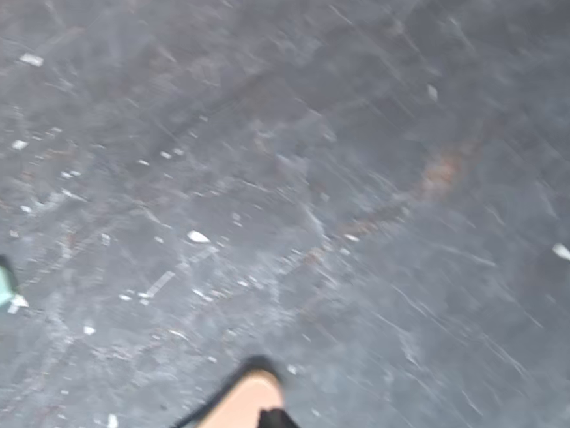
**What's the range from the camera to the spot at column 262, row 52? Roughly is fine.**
0.25 m

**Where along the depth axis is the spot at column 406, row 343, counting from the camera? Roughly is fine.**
0.24 m

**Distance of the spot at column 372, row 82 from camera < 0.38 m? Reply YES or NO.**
YES

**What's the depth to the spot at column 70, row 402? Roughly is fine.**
0.22 m

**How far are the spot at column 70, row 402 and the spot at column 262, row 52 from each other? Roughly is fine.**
0.21 m

